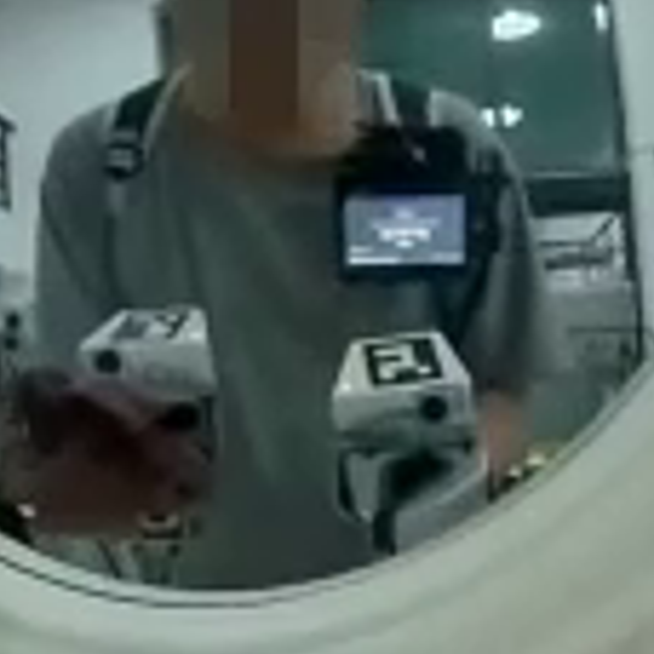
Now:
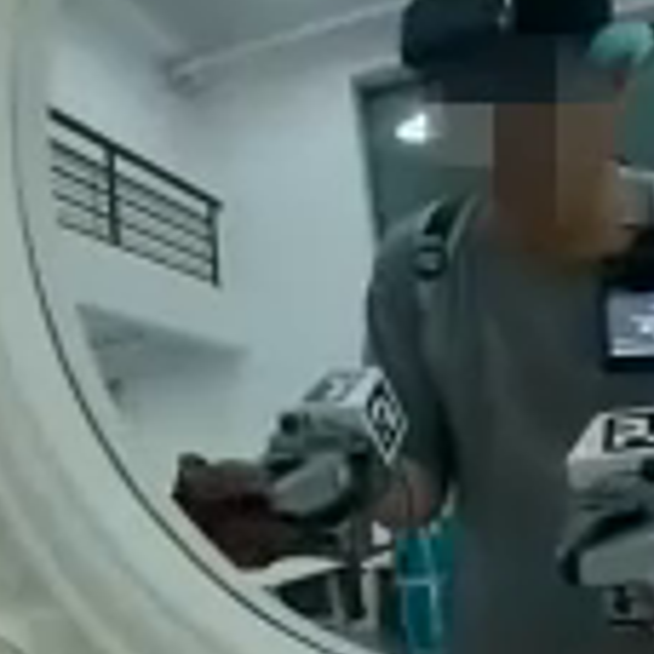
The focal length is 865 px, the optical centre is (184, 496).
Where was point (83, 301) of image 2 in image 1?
out of view
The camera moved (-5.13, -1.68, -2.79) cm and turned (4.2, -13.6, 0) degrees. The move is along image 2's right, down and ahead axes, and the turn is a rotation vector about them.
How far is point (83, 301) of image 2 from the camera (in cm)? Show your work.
Same point in image 1: out of view, so can't triangulate
Estimated depth: about 43.7 cm
